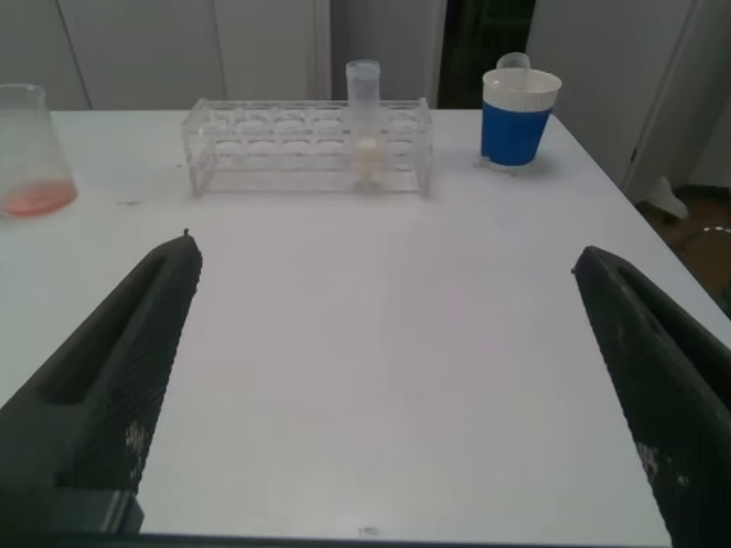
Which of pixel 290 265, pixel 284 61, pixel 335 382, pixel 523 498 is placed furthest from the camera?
pixel 284 61

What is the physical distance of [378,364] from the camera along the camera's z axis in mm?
327

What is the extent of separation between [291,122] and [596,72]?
1314mm

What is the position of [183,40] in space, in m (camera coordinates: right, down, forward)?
(-0.483, -0.619, 1.292)

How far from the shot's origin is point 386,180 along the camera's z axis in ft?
1.669

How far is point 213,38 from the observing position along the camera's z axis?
1.296 meters

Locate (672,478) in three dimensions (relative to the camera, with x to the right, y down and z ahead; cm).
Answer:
(5.0, 3.4, 8.2)

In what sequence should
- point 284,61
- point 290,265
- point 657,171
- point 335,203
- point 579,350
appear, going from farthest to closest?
point 657,171 → point 284,61 → point 335,203 → point 290,265 → point 579,350

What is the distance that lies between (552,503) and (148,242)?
367mm

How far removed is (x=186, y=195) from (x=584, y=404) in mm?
402

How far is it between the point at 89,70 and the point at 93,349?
154.4 centimetres

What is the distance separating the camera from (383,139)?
486mm

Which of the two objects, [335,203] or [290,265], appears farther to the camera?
[335,203]

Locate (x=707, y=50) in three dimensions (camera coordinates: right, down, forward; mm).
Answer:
(1003, -656, 1486)

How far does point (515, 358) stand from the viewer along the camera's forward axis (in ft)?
1.091

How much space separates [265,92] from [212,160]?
825 mm

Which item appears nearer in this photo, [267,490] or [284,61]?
[267,490]

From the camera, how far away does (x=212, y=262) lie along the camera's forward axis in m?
0.409

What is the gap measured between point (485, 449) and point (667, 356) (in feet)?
0.699

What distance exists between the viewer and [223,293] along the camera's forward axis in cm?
37.9

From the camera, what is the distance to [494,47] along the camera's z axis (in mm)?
2585

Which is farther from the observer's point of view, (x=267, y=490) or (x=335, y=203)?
(x=335, y=203)

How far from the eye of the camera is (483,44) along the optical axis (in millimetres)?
2611
